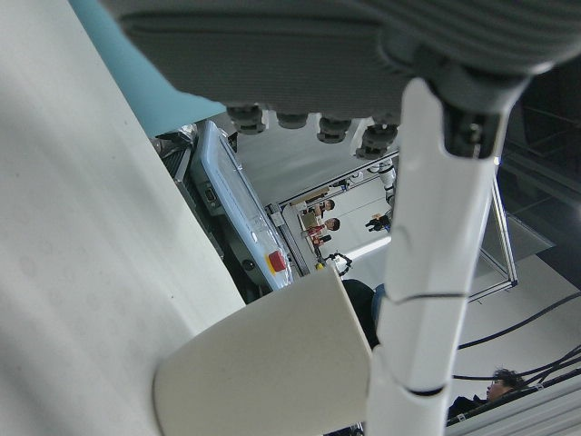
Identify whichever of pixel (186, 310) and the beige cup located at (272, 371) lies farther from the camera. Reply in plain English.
Pixel (186, 310), I'd say.
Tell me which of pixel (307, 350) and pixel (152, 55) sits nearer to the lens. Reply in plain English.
Pixel (152, 55), it seems.
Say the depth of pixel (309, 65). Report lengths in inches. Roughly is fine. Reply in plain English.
Somewhere near 3 in.
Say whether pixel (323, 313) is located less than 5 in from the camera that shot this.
no
